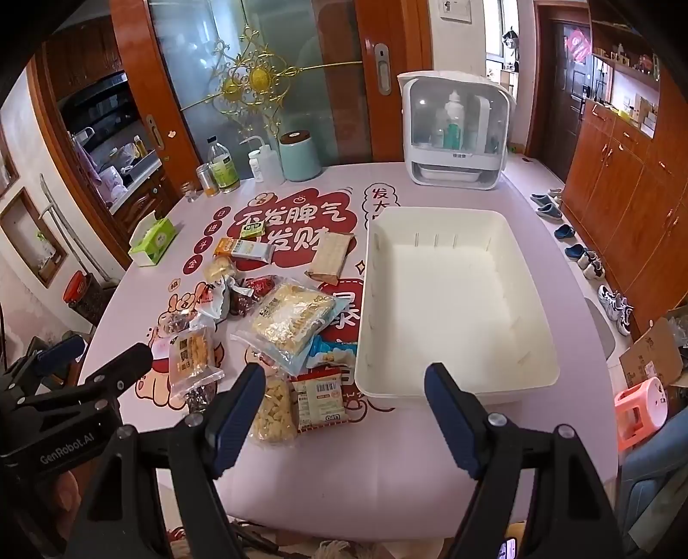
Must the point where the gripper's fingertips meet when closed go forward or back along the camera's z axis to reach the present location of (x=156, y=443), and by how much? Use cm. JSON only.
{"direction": "back", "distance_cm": 6.7}

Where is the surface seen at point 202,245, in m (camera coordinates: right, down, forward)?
(-0.349, -0.124, 0.571)

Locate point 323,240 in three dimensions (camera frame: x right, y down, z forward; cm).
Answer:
(-4.1, -10.5, 49.2)

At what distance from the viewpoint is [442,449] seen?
263 millimetres

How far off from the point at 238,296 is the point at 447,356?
343 mm

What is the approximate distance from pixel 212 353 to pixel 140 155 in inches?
71.08

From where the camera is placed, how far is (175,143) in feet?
2.125

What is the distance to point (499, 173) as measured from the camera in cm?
51.7

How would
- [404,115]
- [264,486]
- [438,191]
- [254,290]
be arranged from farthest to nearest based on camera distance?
[438,191] → [404,115] → [254,290] → [264,486]

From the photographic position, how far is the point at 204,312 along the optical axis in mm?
387

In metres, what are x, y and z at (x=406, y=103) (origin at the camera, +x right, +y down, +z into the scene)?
(0.132, -0.409, 0.438)

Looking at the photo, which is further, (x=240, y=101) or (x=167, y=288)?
(x=240, y=101)

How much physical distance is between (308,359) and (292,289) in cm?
12.1

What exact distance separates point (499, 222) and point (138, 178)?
1873mm

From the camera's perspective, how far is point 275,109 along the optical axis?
1.983 ft

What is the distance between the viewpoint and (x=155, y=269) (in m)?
0.553

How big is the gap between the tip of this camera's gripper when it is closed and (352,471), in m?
0.218

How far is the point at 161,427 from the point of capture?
0.308m

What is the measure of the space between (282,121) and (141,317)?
0.656 metres

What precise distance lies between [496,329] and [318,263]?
0.313 meters

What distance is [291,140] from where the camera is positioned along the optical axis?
600mm

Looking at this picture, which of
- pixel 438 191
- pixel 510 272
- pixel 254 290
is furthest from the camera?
pixel 438 191

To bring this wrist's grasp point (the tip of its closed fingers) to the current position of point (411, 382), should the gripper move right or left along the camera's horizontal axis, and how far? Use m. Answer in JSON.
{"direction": "right", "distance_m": 0.085}

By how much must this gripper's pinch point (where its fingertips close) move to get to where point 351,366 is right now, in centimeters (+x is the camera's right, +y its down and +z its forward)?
(0.8, 5.5, 20.3)

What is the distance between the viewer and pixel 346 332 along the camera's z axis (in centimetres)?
38.2

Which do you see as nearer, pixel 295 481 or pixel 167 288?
pixel 295 481
